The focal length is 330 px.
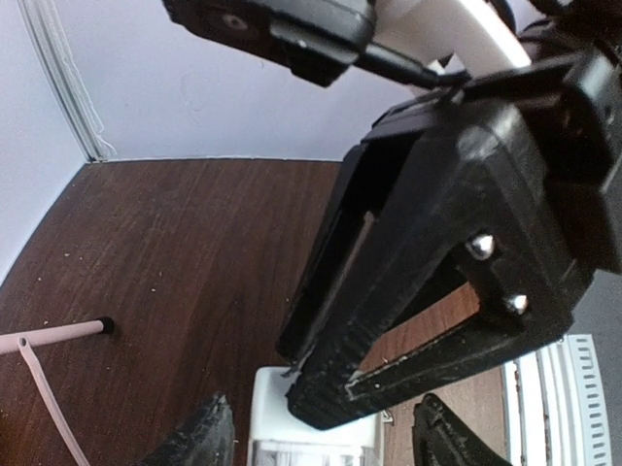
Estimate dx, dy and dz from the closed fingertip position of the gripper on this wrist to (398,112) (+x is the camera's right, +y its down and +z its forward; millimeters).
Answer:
(26, -98, 11)

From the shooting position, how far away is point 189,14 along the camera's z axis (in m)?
0.06

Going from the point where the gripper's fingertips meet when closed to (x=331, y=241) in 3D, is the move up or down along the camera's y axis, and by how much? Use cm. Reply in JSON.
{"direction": "up", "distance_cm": 5.3}

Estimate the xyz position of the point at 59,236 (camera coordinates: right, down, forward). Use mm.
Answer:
(-417, -10, 413)

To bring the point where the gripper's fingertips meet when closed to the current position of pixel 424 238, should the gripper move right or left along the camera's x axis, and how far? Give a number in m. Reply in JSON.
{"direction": "right", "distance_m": 0.019}

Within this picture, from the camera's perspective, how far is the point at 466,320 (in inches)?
3.35

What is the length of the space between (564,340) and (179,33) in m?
0.66

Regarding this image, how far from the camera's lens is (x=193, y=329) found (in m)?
0.32

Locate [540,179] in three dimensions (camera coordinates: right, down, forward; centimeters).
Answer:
(4.6, -1.3, 5.6)

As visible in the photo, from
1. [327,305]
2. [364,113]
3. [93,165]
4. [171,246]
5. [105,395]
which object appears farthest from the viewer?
[93,165]

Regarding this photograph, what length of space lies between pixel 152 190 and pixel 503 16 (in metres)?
0.51

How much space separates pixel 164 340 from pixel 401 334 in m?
0.24

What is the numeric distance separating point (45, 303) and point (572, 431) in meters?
0.65

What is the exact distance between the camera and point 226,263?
1.217 ft

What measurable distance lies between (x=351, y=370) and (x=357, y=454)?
0.03 m

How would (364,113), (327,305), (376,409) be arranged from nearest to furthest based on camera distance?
(376,409), (327,305), (364,113)

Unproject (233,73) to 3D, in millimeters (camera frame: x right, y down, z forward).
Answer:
(-135, -267, 458)

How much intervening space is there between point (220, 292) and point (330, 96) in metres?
0.33

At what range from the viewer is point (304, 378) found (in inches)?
3.03

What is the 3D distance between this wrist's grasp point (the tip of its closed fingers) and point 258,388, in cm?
2.2

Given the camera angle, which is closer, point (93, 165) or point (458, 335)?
point (458, 335)

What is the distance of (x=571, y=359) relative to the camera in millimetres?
266

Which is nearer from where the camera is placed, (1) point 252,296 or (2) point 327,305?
(2) point 327,305

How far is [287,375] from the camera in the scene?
0.10m

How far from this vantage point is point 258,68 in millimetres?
449

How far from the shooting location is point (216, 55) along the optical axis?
43.6 centimetres

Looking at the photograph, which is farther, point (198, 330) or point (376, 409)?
point (198, 330)
